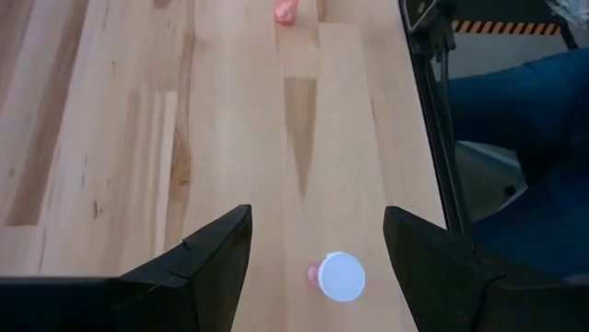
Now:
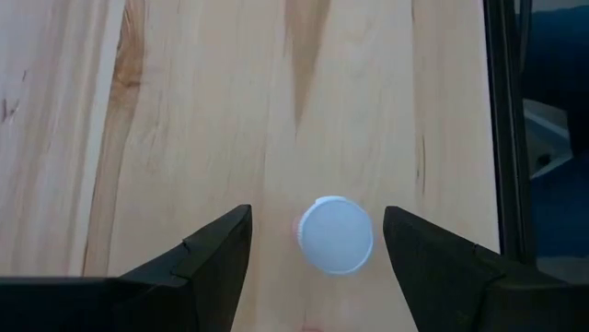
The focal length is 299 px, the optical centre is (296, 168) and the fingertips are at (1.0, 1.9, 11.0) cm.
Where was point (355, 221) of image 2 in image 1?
[355, 268]
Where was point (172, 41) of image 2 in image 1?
[210, 149]
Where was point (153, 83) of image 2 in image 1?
[198, 181]
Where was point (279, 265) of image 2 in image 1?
[301, 304]
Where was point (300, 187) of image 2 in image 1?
[311, 247]
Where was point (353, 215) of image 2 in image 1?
[354, 265]
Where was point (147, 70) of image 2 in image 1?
[193, 172]
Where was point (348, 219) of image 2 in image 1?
[351, 267]
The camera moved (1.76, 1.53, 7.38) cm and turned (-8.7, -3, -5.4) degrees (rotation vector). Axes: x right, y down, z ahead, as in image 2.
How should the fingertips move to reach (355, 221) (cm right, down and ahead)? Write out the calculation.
Same point in image 1: (355, 268)
Lens distortion: small
Without the rotation = (355, 268) rotated by (8.7, 3, 5.4) degrees = (361, 226)
Shift in x = 361 − 355 = 6 px, too small to triangulate
Depth by eye ≈ 10.8 cm
Right of the camera = (x − centre x) × depth / focal length = (355 − 296) × 10.8 / 299 = 2.1 cm
Down from the camera = (y − centre y) × depth / focal length = (221 − 168) × 10.8 / 299 = 1.9 cm
From the fingertips = (right, down, depth) − fingertips = (2.1, 1.9, 10.8) − (1.0, 1.9, 11.0) = (1.1, 0.0, -0.2) cm
Between the fingers? yes
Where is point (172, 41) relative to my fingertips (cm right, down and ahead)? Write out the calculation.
Same point in image 1: (210, 149)
Lens distortion: small
Without the rotation = (210, 149) rotated by (8.7, 3, 5.4) degrees = (229, 96)
Shift in x = 229 − 172 = 57 px
Pixels from centre = 229 − 296 = -67 px
Depth = (focal length × move right − pixels from centre × move ahead) / shift = (299 × 1.76 − (-67) × 7.38) / 57 = (526.24 − (-494.46)) / 57 = 1020.7 / 57 = 17.9 cm
Right of the camera = (x − centre x) × depth / focal length = (172 − 296) × 17.9 / 299 = -7.4 cm
Down from the camera = (y − centre y) × depth / focal length = (41 − 168) × 17.9 / 299 = -7.6 cm
From the fingertips = (right, down, depth) − fingertips = (-7.4, -7.6, 17.9) − (1.0, 1.9, 11.0) = (-8.4, -9.5, 6.9) cm
Between the fingers? no
